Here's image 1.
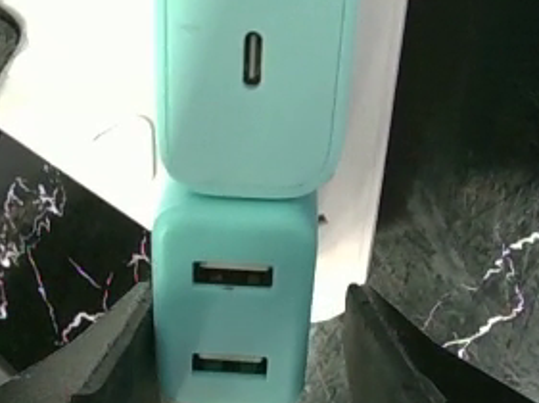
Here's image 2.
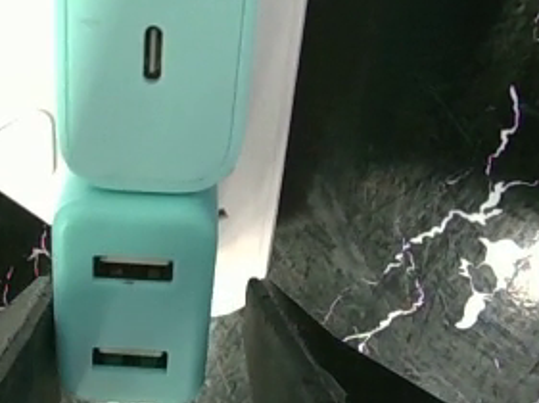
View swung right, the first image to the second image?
yes
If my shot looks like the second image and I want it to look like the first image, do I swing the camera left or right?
left
